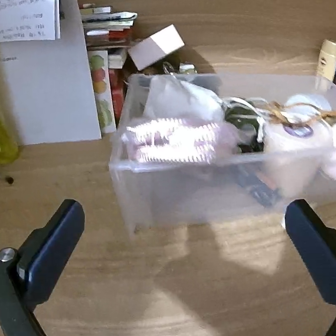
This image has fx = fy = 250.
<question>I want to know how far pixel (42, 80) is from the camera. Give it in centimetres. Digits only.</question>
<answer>26.1</answer>
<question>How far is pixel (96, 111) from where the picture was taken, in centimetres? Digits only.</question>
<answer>29.5</answer>
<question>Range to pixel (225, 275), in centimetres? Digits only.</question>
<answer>17.5</answer>
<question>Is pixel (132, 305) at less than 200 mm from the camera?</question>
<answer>Yes.</answer>
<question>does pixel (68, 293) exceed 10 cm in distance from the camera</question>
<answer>Yes.</answer>
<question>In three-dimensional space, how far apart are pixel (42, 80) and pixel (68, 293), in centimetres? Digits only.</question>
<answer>23.1</answer>
